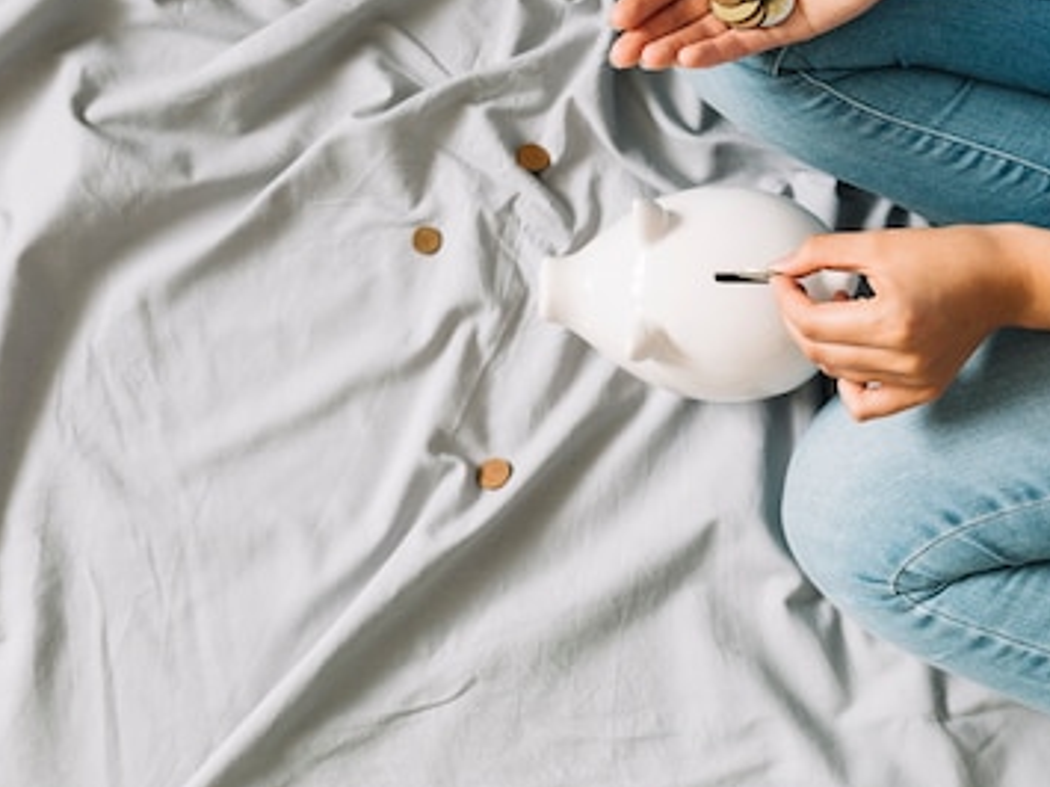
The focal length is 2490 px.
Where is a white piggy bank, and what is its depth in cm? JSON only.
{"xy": [681, 294], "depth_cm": 120.1}
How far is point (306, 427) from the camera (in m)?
1.314
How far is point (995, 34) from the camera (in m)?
1.276
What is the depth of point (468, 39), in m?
1.434
